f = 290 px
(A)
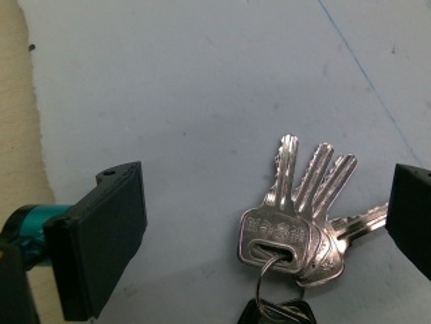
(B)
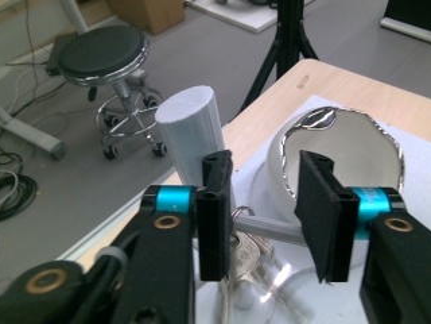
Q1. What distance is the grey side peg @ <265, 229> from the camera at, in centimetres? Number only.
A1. 10.6

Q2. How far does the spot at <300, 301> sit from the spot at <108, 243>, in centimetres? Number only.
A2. 23.8

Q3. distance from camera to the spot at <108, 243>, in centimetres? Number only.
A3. 37.3

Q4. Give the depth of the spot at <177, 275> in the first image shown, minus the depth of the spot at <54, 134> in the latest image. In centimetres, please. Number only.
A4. -140.5

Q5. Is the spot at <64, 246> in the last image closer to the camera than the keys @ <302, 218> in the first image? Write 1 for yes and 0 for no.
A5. 0

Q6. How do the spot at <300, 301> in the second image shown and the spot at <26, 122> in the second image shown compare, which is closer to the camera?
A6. spot at <300, 301> in the second image shown

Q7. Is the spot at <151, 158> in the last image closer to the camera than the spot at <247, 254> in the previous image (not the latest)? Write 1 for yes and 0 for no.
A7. 0

